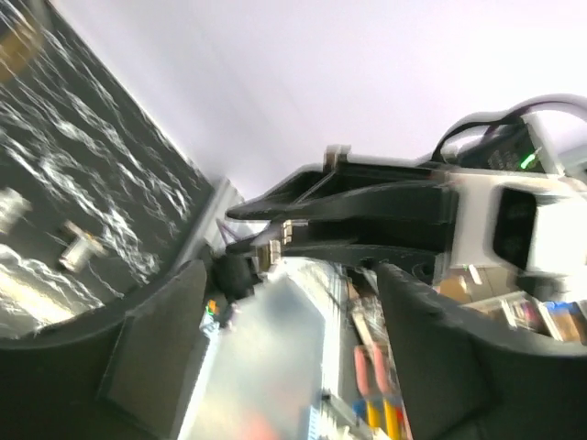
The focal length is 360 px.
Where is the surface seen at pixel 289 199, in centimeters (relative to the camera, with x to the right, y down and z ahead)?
(-0.3, -1.5, 22.5)

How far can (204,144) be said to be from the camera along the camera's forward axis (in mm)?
816

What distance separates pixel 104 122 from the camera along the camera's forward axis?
0.605 meters

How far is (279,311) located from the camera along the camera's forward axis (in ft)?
2.850

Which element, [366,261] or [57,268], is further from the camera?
[57,268]

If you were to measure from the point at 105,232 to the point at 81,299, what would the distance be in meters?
0.109

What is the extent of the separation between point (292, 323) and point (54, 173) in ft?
2.010

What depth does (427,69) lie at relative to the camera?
66.5cm

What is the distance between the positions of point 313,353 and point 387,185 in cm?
81.9

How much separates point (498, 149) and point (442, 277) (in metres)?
0.107

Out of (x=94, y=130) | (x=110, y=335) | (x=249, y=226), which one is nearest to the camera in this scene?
(x=110, y=335)

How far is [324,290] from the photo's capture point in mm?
1130

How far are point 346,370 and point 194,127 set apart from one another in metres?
0.795

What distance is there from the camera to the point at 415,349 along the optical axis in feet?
0.333

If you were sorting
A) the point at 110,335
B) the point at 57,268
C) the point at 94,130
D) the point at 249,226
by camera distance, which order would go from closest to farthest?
the point at 110,335 → the point at 57,268 → the point at 94,130 → the point at 249,226

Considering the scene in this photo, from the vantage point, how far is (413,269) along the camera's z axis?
8.09 inches

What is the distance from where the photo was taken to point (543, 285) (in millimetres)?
172

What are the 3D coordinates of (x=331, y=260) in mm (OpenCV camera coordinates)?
(21, 22, 210)

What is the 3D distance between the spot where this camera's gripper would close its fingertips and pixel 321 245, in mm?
58

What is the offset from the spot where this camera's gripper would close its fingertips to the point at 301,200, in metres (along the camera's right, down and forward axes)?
(0.006, -0.033, 0.068)

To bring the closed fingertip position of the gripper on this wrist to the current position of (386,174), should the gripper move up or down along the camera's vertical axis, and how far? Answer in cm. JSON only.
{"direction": "up", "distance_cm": 5.0}

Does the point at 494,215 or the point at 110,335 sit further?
the point at 494,215

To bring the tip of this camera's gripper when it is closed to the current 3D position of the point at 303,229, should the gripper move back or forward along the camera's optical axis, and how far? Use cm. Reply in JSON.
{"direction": "forward", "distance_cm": 7.2}

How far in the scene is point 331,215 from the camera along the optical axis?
7.87 inches

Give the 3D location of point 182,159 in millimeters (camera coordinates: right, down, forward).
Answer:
(-237, -136, 755)

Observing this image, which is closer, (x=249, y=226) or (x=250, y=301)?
(x=250, y=301)

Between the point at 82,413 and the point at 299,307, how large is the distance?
3.005 ft
